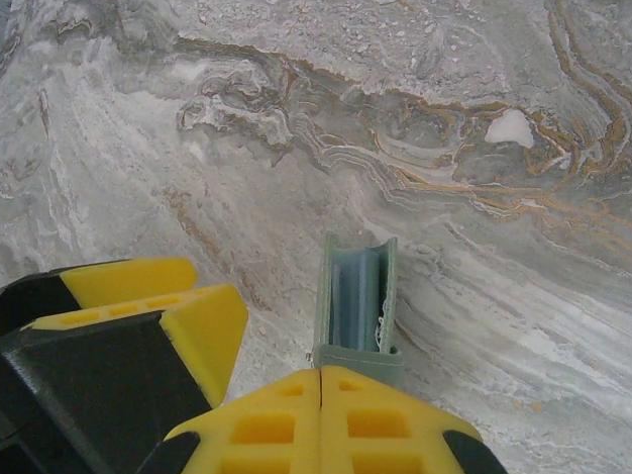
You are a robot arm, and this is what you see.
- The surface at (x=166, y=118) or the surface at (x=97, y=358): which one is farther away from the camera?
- The surface at (x=166, y=118).
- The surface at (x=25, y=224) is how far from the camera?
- 37.6 centimeters.
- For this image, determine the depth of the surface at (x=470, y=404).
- 18.4 centimeters.
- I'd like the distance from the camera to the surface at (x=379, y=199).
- 21.5 centimeters.
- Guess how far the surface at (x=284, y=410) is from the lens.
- 7.1 centimeters.
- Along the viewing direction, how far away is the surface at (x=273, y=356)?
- 23.6 centimeters.
